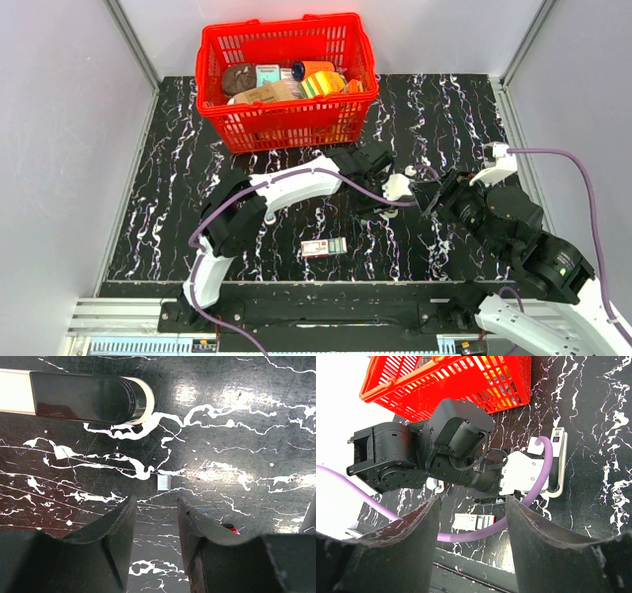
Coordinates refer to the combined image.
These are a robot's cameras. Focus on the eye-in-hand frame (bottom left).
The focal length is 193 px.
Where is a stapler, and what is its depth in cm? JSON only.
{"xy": [84, 398], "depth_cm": 10.8}
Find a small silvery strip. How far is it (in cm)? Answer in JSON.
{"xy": [164, 482], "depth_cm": 19.2}
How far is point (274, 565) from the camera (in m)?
0.032
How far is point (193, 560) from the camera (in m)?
0.082
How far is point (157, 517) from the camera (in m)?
0.208
